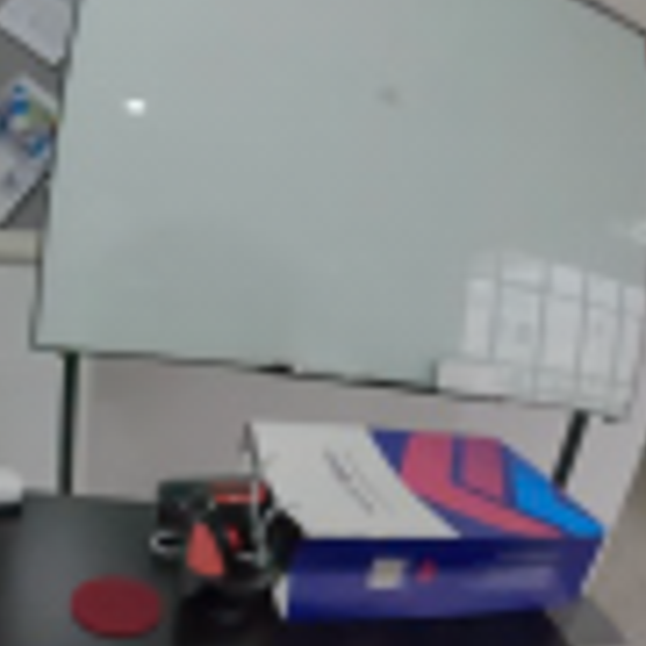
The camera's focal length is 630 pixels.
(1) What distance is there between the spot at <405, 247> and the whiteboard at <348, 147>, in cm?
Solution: 19.7 cm
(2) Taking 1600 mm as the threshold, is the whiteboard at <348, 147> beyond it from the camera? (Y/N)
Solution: N
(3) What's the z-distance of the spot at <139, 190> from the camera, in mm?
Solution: 966 mm
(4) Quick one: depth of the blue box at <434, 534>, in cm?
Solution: 60.3 cm
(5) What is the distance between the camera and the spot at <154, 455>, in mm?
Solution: 1482 mm
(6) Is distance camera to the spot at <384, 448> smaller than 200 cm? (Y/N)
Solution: Y
